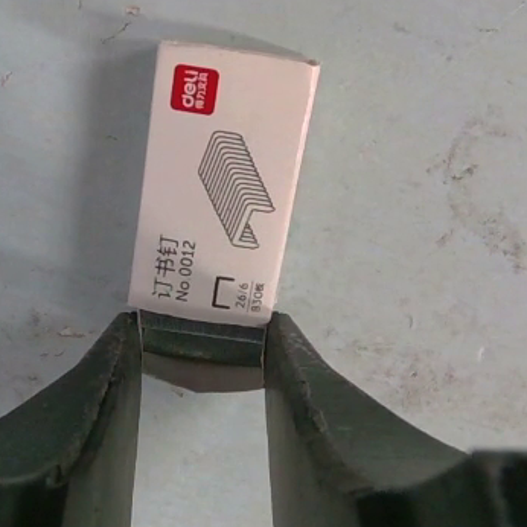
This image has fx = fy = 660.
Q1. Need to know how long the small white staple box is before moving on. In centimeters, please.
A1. 5.4

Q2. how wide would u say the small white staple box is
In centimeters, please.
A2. 2.9

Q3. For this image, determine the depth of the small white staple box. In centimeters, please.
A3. 12.6

